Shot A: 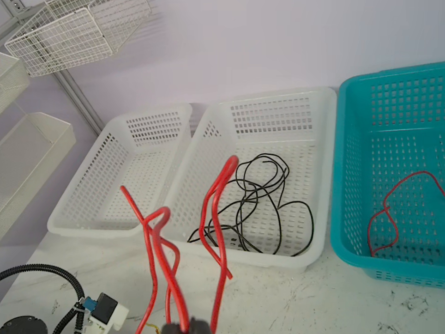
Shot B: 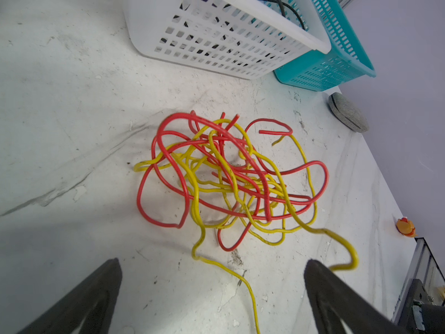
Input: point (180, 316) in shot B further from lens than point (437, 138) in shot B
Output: no
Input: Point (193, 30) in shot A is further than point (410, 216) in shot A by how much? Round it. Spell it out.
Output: five inches
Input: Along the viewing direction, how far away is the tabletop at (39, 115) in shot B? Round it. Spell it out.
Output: five inches
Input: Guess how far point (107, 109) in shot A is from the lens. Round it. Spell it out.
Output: thirty-six inches
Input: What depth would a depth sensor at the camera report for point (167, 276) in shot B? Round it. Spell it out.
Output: six inches
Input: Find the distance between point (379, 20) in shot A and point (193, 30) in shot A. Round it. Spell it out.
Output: thirteen inches
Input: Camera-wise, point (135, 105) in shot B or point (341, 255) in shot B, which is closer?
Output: point (135, 105) in shot B
